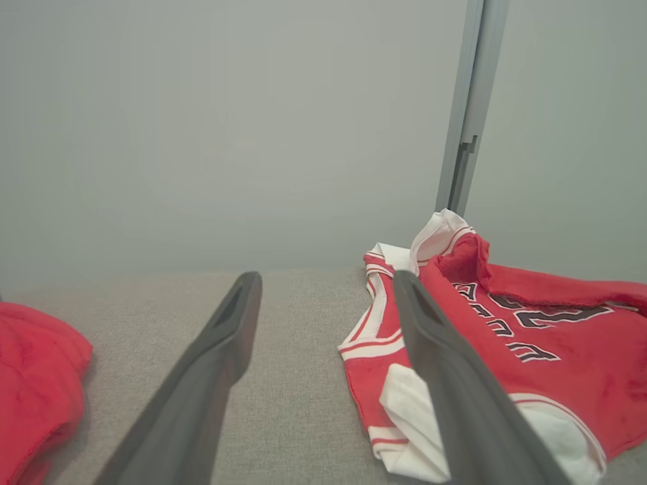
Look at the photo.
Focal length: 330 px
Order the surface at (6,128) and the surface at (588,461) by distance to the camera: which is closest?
The surface at (588,461).

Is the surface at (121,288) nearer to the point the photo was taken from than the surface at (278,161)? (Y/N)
Y.

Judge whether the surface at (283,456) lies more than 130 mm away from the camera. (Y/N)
Y.

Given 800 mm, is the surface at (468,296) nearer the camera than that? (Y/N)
Y.

